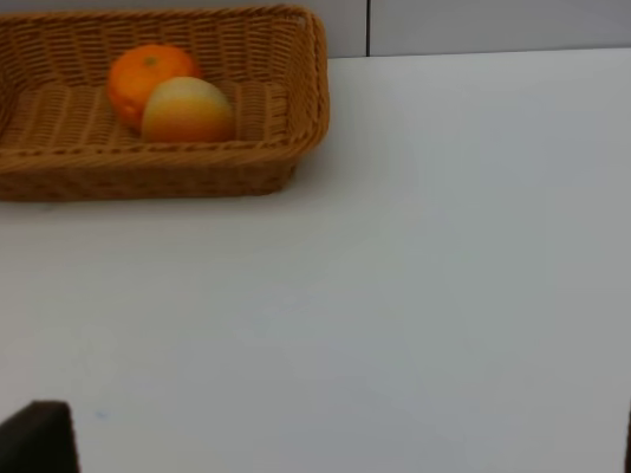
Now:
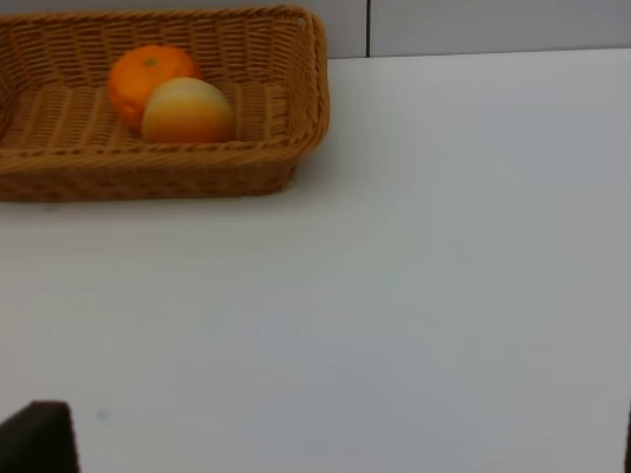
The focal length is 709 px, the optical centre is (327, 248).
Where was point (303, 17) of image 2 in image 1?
[302, 16]
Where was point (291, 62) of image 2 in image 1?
[291, 61]
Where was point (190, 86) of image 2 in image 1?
[190, 86]
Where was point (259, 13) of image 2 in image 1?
[259, 12]
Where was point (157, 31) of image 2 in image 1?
[157, 30]
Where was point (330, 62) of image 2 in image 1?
[330, 61]
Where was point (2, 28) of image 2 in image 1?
[2, 28]
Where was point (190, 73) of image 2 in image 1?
[190, 73]
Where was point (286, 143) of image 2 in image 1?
[286, 143]
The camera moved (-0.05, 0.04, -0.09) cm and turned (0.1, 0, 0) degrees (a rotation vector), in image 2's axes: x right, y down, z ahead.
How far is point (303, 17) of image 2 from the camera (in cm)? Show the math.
Match in image 1: (302, 16)
Lens distortion: small
With the camera's turn undone = (302, 16) rotated by (-0.1, 0, 0) degrees = (302, 17)
Shift in x = 302 - 303 = -1 px, too small to triangulate
Depth by eye ≈ 60.7 cm
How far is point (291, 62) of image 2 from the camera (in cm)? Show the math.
Match in image 1: (291, 61)
Lens distortion: small
With the camera's turn undone = (291, 61) rotated by (-0.1, 0, 0) degrees = (291, 62)
Shift in x = 291 - 291 = 0 px, too small to triangulate
Depth by eye ≈ 61.9 cm
